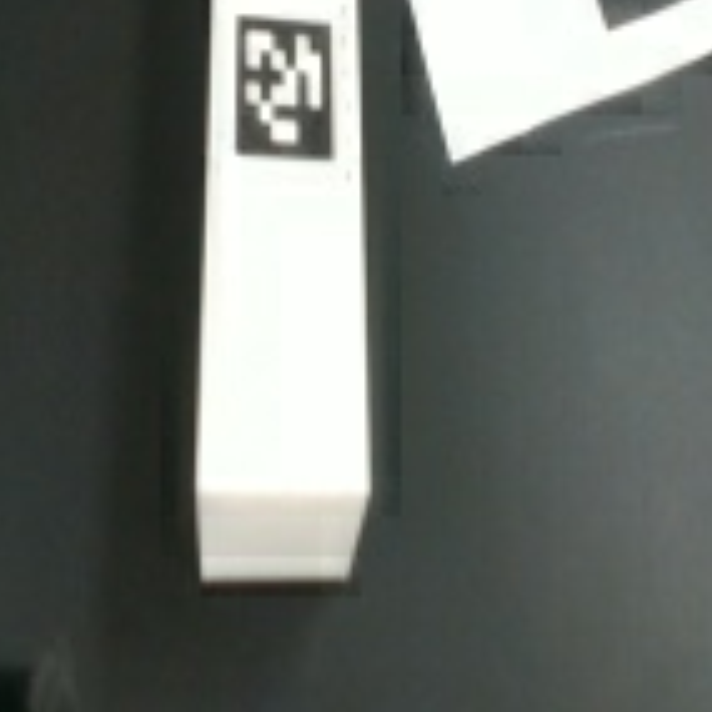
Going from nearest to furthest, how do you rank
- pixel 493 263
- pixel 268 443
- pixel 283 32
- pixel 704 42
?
pixel 268 443 → pixel 283 32 → pixel 493 263 → pixel 704 42

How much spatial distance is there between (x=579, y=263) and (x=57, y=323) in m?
0.123

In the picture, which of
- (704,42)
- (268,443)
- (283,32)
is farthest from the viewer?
(704,42)

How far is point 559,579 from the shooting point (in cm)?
17.5

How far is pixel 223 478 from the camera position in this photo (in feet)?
0.458

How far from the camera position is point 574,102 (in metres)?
0.208

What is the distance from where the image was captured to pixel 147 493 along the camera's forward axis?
16.9cm

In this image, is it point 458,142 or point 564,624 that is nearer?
point 564,624

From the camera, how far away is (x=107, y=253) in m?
0.182

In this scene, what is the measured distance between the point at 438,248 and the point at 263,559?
64mm

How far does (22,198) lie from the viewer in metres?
0.183

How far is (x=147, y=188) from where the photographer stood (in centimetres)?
18.7

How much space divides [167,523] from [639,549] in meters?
0.104

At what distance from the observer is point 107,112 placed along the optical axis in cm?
19.1

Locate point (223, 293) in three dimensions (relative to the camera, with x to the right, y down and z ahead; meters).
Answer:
(-0.025, -0.007, 0.148)

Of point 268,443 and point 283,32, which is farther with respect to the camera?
point 283,32

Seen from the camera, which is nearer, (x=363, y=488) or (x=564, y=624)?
(x=363, y=488)

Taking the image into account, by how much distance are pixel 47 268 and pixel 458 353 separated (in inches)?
3.71

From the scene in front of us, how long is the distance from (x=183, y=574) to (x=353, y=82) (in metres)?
0.068

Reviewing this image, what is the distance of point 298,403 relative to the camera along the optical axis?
14.5cm

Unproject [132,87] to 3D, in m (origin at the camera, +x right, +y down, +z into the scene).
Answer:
(-0.054, -0.037, 0.193)

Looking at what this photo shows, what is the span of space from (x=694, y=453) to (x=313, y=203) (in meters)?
0.099

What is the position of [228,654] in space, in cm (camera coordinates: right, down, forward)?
(-2.6, 3.4, 16.3)
